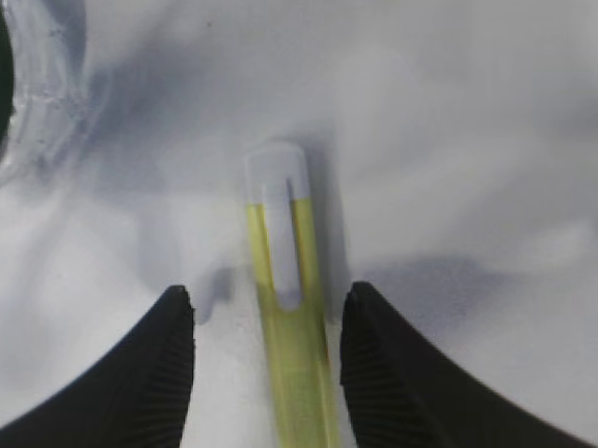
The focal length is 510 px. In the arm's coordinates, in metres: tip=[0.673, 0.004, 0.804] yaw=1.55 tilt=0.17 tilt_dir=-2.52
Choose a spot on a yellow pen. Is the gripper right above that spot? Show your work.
Yellow pen: pixel (288, 316)
Spot straight below the gripper: (263, 298)
Gap right in the picture ≈ 0.006 m
Gap up in the picture ≈ -0.002 m
Picture right, in the arm's axes = (cos(yaw), sin(yaw)) = (cos(1.55), sin(1.55)) = (0.021, 1.000)
Picture up, in the arm's axes = (-sin(yaw), cos(yaw)) = (-1.000, 0.021)
Move = gap right · picture right + gap up · picture up = 0.006 · (0.021, 1.000) + (-0.002) · (-1.000, 0.021) = (0.002, 0.006) m
Goal = tip + move = (0.673, 0.004) + (0.002, 0.006) = (0.675, 0.010) m
Distance to move = √(0.002² + 0.006²) = 0.006 m
Lined up (within 0.02 m)? 0.006 < 0.02, so yes
